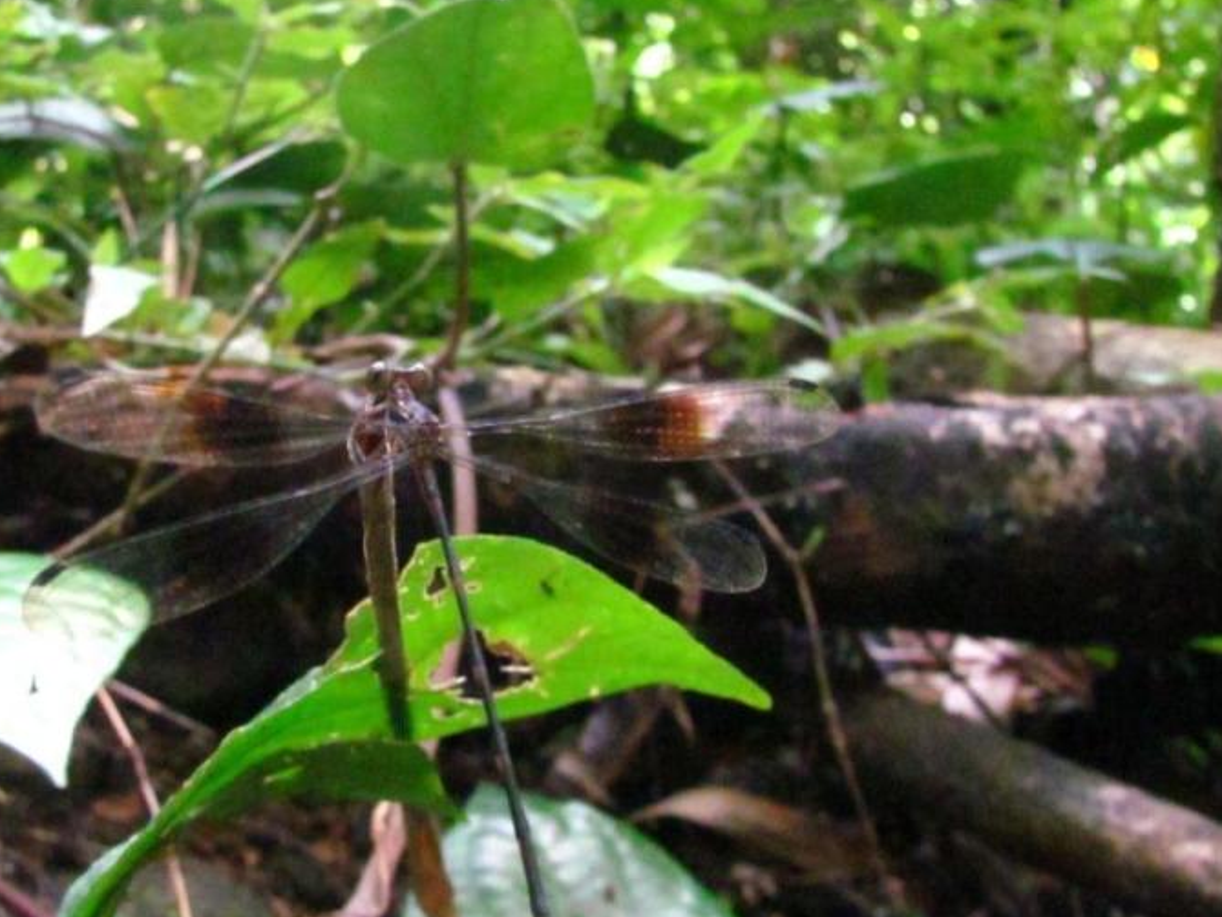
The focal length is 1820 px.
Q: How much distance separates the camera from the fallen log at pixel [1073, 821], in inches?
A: Roughly 12 inches.
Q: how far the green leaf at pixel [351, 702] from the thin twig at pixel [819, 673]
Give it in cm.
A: Roughly 16 centimetres.
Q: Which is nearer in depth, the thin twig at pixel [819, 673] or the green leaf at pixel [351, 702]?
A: The green leaf.
